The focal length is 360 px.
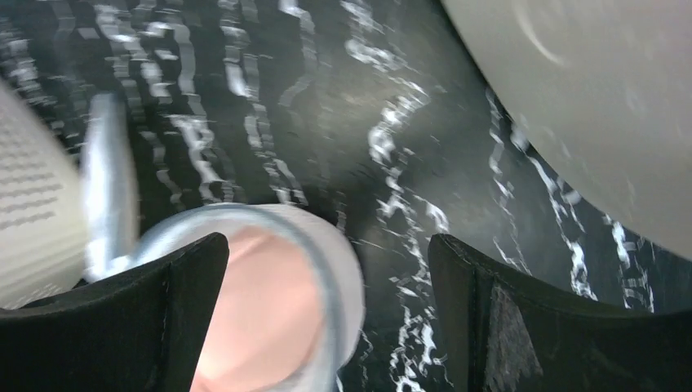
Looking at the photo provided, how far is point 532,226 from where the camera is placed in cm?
28.1

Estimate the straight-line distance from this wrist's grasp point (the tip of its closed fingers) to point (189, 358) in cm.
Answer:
6.5

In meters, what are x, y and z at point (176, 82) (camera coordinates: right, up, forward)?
(-0.140, 0.097, 0.290)

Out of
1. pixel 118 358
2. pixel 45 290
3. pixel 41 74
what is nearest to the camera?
pixel 118 358

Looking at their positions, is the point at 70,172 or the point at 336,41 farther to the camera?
the point at 70,172

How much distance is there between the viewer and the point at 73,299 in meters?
0.08

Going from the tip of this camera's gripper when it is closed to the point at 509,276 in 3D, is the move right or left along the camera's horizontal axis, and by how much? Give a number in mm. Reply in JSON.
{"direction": "right", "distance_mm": 53}

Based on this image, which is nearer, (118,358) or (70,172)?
(118,358)

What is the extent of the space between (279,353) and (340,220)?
0.11m

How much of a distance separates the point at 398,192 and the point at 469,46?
4.64 inches

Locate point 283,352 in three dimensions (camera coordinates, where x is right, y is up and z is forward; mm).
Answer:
(-48, -117, 270)

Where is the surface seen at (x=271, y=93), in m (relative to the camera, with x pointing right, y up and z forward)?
(-0.060, 0.085, 0.284)

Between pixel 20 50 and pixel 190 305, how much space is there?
339 millimetres

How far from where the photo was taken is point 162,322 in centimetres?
9.3

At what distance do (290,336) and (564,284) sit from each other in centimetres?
22.5

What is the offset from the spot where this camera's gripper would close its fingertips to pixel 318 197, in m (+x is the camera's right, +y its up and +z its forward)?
(-0.015, 0.019, 0.147)

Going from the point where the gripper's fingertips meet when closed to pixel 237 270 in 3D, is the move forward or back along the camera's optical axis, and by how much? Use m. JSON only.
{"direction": "forward", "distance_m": 0.110}

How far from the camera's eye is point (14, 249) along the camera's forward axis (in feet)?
0.75

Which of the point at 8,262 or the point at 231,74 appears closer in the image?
the point at 8,262

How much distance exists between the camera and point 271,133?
0.29 metres

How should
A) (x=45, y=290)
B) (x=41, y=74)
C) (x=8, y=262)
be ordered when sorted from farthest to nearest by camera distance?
(x=41, y=74), (x=45, y=290), (x=8, y=262)

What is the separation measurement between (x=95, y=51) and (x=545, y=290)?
0.36 m

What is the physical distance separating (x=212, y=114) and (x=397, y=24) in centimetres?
16.4

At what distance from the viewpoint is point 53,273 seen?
0.27 m

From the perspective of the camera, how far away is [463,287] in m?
0.11

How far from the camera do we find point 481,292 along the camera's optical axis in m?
0.09

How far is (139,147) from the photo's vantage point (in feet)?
1.00
